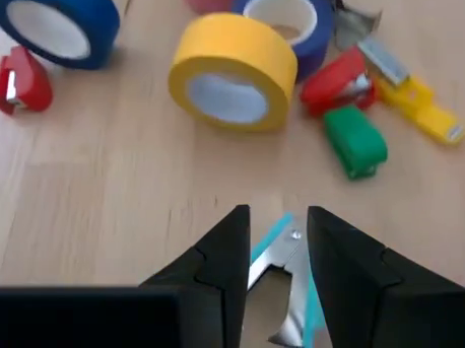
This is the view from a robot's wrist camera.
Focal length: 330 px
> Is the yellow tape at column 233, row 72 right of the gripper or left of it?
Left
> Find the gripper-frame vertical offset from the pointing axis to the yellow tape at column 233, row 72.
Up 0.043 m
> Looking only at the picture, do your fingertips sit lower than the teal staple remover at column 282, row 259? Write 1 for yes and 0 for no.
0
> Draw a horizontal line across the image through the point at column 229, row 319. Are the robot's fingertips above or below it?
Above
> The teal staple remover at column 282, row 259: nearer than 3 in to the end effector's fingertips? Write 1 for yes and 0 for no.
1
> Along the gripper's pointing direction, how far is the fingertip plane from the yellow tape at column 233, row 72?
0.051 m
